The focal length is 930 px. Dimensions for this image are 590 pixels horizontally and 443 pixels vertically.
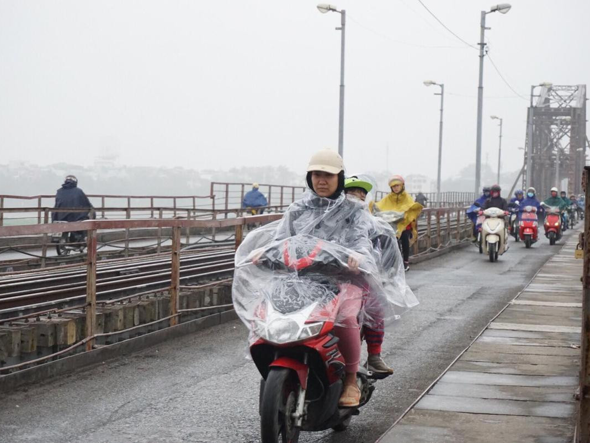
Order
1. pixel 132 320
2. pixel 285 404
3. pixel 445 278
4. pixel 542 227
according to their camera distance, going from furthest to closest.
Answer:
pixel 542 227 → pixel 445 278 → pixel 132 320 → pixel 285 404

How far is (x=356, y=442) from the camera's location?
563 centimetres

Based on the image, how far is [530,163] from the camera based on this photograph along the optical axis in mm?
57767

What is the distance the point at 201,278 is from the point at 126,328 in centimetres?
279

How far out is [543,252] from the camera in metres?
25.0

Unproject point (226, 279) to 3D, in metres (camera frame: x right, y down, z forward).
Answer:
(-0.84, 0.71, 11.50)

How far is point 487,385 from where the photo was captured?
269 inches

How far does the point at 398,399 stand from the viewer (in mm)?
6831

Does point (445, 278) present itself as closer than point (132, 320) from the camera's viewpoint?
No

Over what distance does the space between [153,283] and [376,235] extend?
5.22 m

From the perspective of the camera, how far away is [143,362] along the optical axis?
818cm

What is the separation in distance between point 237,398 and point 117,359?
1.88 metres

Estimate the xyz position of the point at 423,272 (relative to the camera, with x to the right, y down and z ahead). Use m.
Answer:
(2.46, 0.97, 17.82)

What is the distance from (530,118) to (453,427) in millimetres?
55429

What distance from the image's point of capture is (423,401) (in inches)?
245

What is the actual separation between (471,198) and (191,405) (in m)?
64.2

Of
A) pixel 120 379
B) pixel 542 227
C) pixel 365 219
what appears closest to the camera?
pixel 365 219

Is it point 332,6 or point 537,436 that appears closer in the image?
point 537,436

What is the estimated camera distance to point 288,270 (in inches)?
209

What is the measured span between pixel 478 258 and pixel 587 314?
18283 millimetres

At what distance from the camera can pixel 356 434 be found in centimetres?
580

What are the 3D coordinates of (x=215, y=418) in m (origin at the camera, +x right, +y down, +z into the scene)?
(-0.52, 1.30, 6.12)

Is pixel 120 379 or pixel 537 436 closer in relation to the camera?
pixel 537 436
